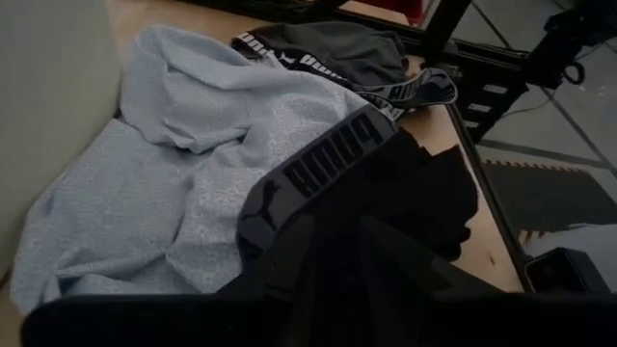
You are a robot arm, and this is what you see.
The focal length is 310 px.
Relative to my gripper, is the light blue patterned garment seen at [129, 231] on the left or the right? It's left for the light blue patterned garment seen at [129, 231].
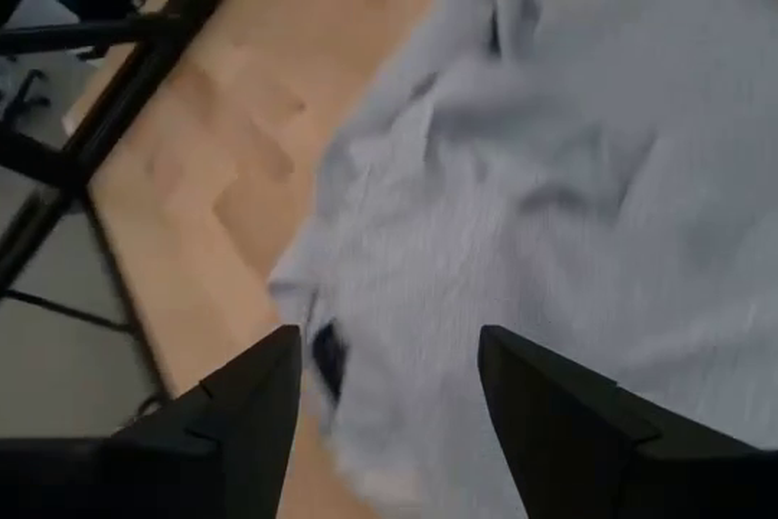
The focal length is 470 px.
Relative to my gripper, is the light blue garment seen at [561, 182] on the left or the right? It's right for the light blue garment seen at [561, 182].
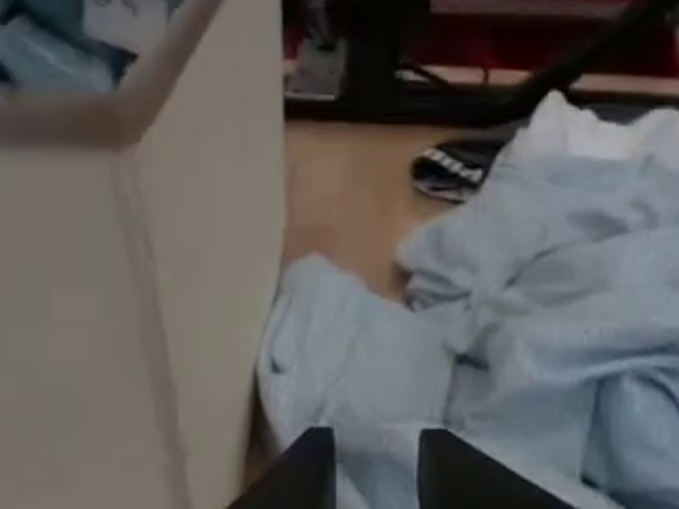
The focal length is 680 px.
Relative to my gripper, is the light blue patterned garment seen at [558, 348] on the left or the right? It's right for the light blue patterned garment seen at [558, 348].
